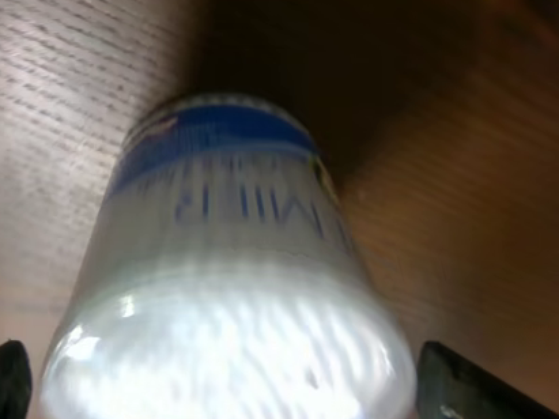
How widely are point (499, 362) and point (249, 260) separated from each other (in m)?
0.225

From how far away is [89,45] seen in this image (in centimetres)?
12.1

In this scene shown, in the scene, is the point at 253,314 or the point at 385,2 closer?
the point at 253,314

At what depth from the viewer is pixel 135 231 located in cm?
8.7

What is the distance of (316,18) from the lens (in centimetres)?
12.7

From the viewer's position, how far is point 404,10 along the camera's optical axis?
12.9 centimetres

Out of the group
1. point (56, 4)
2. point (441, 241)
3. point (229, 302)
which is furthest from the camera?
point (441, 241)

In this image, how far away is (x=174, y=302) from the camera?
76 mm

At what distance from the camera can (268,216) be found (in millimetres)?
88

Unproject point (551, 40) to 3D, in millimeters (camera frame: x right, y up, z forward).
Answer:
(78, 49, 141)

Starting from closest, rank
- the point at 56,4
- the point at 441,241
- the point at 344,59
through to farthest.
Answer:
1. the point at 56,4
2. the point at 344,59
3. the point at 441,241

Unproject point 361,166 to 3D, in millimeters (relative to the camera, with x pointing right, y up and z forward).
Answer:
(28, 15, 161)

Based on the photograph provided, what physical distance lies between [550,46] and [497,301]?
11.9 cm

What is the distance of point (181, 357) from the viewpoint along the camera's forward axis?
0.275 feet

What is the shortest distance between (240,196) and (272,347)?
31mm

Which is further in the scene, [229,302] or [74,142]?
[74,142]

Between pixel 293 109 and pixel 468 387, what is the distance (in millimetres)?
91

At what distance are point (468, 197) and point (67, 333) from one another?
0.489 ft

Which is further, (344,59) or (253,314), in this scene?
(344,59)

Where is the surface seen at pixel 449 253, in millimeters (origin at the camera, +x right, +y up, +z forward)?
(69, -18, 193)

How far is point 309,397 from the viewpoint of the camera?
9.7 cm

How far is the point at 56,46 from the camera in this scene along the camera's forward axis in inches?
4.72

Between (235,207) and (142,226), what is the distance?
2.0 centimetres
